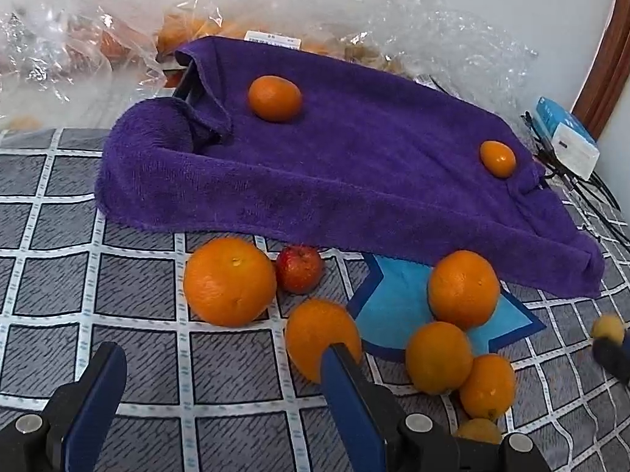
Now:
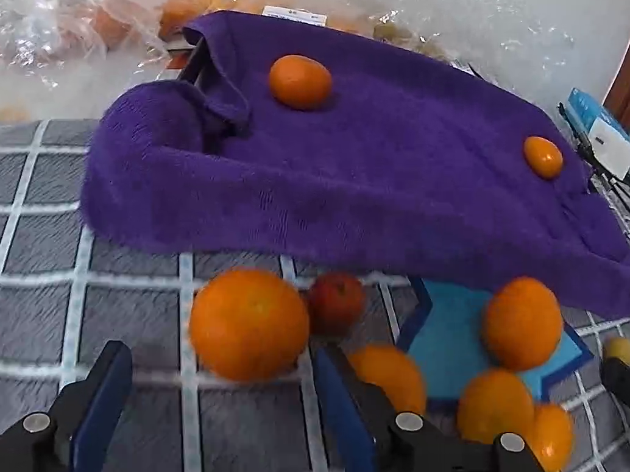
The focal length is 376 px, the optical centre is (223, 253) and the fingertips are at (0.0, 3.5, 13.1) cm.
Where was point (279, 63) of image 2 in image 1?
[257, 82]
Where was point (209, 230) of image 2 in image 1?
[199, 215]
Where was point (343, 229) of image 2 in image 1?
[308, 215]
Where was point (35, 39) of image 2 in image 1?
[47, 57]
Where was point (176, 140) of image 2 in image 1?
[173, 145]
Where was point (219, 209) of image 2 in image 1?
[207, 198]
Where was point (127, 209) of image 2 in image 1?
[134, 198]
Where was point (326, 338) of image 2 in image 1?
[288, 295]
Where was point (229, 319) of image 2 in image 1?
[213, 276]
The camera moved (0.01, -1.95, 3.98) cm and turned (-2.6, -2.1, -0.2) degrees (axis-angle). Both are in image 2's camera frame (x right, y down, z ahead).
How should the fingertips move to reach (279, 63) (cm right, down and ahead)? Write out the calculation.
Same point in image 1: (257, 82)
Lens distortion: too large to triangulate
Estimated depth ~ 21.2 cm
Right of the camera ~ 3.5 cm
Down from the camera ~ -11.9 cm
From the fingertips = (right, down, depth) - fingertips = (3.5, -11.9, 21.2) - (0.0, 3.5, 13.1) = (3.5, -15.4, 8.1) cm
Is that point where the fingertips would close? no
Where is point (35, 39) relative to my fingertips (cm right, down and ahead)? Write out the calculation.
Same point in image 1: (47, 57)
Lens distortion: too large to triangulate
Estimated depth ~ 20.8 cm
Right of the camera ~ -13.3 cm
Down from the camera ~ -15.0 cm
From the fingertips = (right, down, depth) - fingertips = (-13.3, -15.0, 20.8) - (0.0, 3.5, 13.1) = (-13.3, -18.5, 7.7) cm
Is that point where the fingertips would close? no
